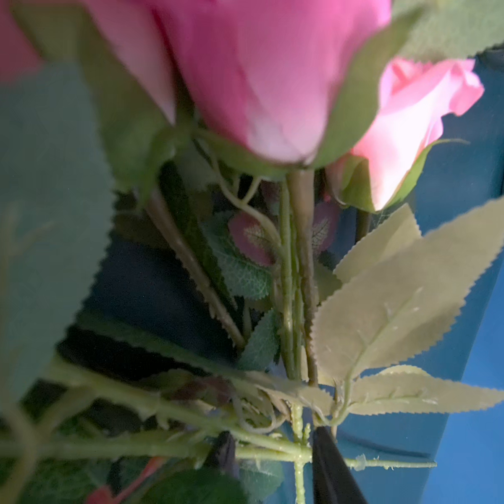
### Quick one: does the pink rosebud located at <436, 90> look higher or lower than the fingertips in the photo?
higher

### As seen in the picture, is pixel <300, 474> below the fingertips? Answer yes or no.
yes

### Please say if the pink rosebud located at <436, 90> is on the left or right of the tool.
right

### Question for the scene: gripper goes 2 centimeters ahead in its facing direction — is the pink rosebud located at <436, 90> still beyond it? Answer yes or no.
yes

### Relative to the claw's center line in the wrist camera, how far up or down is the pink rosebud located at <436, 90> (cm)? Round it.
9 centimeters up

